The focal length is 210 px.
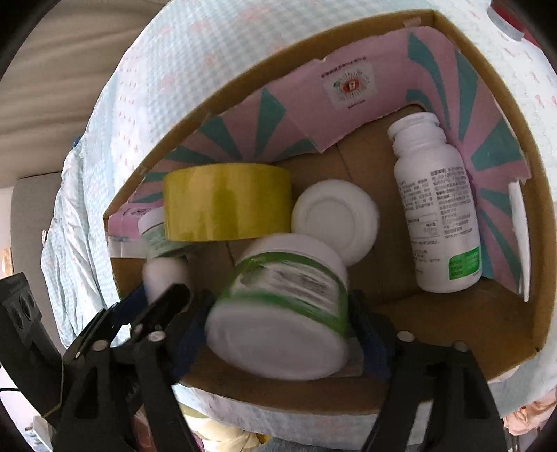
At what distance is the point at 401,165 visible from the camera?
0.341ft

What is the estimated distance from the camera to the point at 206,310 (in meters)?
0.091

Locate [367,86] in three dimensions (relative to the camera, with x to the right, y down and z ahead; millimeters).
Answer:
(51, -83, 91)

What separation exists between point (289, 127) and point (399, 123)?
2.65 inches

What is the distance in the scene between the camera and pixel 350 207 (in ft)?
0.358

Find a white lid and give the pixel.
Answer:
(335, 219)

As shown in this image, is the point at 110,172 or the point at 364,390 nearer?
the point at 364,390

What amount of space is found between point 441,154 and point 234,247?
7.37 inches

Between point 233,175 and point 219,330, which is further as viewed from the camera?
point 233,175

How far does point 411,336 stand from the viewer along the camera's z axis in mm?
68

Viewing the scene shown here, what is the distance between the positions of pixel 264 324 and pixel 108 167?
51.1 centimetres

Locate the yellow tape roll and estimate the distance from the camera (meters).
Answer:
(226, 201), 0.109 meters

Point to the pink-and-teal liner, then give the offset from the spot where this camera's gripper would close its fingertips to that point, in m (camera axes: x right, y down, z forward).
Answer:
[347, 104], offset (0.041, -0.114, -0.024)

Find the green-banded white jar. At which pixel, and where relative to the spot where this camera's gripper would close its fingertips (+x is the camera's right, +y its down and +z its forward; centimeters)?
(281, 305), offset (0.0, -1.1, -5.6)

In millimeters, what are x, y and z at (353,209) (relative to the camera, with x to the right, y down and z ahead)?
(40, -14, 109)

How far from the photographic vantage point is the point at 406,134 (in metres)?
0.096

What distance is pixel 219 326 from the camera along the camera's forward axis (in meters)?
0.081

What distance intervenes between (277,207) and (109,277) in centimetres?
55.7

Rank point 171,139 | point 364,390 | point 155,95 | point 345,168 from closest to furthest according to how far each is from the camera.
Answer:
point 364,390
point 171,139
point 345,168
point 155,95

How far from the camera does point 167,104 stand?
234 millimetres

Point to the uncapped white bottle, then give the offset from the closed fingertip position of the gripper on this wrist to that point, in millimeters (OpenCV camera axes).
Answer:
[438,215], offset (83, -47, -40)

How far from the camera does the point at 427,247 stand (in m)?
0.098
